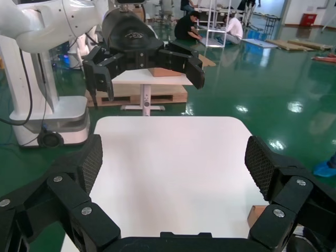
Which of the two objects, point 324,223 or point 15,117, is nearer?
point 324,223

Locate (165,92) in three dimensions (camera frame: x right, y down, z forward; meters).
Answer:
(-0.030, -0.401, 2.770)

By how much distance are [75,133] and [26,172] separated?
1.518ft

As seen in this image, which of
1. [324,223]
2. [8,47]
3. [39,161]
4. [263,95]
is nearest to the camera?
[324,223]

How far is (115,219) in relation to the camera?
537 millimetres

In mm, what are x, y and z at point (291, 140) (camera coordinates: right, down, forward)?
(1111, 135, 2080)

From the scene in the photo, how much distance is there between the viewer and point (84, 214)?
7.9cm

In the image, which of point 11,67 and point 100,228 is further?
point 11,67

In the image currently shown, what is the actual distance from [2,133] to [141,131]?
1924 millimetres

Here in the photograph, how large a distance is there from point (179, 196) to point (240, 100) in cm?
239.9

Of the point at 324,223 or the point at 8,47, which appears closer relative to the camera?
the point at 324,223

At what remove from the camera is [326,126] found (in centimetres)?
228.3

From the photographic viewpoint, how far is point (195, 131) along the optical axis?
0.850 meters

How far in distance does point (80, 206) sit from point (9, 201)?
0.030 m

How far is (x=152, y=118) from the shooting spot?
3.067 ft

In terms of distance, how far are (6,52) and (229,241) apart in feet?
5.566

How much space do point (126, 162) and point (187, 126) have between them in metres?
0.290

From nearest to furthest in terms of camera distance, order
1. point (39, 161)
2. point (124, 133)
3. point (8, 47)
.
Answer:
point (124, 133) < point (8, 47) < point (39, 161)

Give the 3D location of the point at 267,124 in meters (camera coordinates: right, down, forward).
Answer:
(0.995, -0.018, 2.329)

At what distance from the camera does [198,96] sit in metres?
2.899

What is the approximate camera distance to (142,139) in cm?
81.1

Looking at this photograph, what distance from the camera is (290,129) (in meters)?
2.237

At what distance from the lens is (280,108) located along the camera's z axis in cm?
260.6
